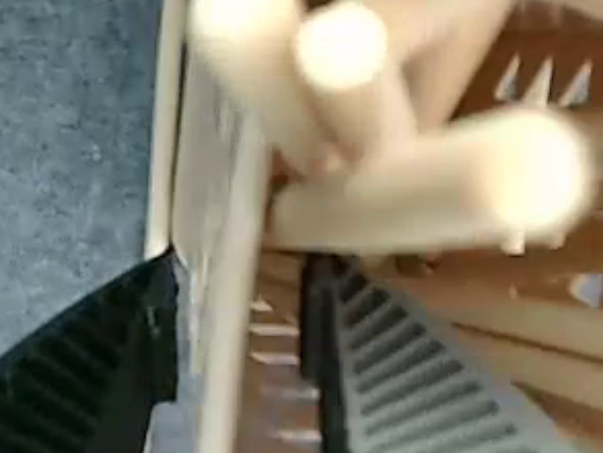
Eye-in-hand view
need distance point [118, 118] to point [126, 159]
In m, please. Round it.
0.01 m

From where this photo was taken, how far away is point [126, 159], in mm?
222 mm

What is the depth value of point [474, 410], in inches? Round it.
4 in

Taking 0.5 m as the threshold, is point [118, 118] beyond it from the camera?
no

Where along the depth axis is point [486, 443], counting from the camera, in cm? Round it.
10 cm

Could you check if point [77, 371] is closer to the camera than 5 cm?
no

